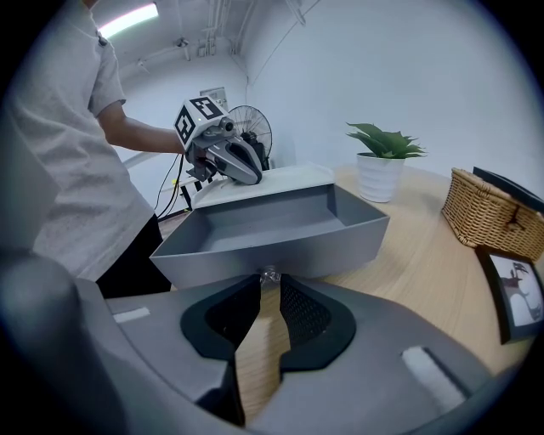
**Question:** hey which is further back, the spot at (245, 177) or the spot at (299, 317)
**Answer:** the spot at (245, 177)

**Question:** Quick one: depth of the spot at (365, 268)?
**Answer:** approximately 12.3 centimeters

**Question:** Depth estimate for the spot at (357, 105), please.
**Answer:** approximately 59.3 centimeters

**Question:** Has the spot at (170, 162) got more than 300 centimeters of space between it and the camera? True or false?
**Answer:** false

